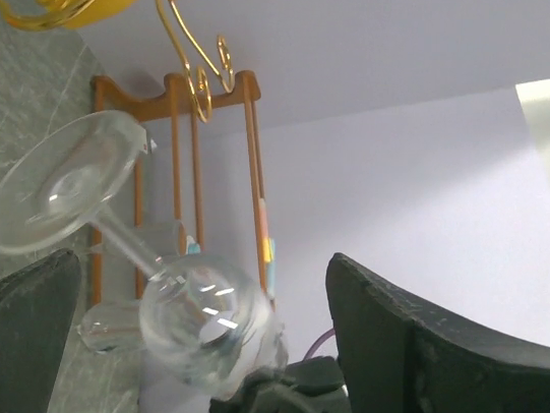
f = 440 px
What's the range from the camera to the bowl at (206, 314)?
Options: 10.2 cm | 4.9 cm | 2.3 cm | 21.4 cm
21.4 cm
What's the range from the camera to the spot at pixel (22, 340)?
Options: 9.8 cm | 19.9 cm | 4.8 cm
9.8 cm
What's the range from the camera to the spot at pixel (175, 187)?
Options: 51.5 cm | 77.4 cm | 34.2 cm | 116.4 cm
77.4 cm
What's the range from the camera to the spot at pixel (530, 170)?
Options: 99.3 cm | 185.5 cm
99.3 cm
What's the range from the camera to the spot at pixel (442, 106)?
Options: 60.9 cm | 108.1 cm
108.1 cm
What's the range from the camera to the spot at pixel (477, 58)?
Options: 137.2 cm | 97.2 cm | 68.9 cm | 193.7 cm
97.2 cm
